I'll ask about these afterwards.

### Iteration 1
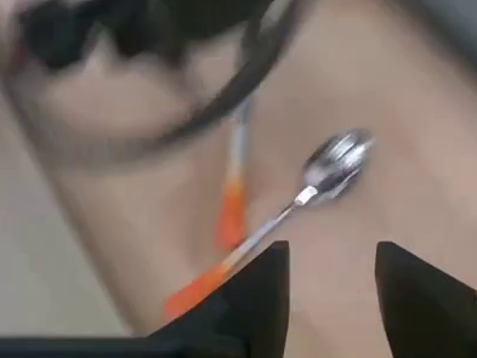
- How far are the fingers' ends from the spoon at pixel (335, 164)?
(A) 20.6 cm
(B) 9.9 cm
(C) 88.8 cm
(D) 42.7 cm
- A

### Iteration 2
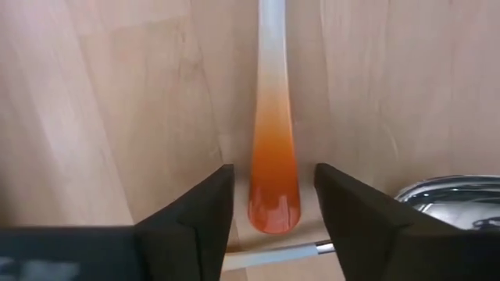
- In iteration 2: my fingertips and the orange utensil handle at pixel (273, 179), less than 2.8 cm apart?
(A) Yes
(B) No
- A
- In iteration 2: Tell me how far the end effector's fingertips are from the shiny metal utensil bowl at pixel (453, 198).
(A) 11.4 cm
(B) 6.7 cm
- B

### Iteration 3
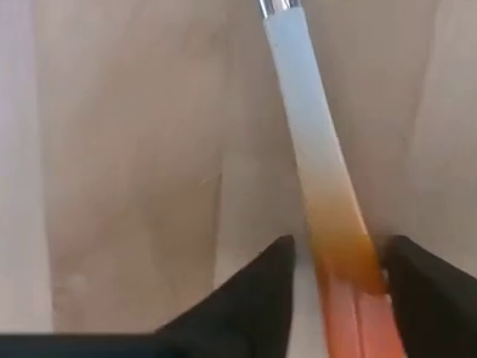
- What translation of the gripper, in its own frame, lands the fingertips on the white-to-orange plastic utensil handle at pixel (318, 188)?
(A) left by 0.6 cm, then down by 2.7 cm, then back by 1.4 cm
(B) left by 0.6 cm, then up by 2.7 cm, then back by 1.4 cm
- B
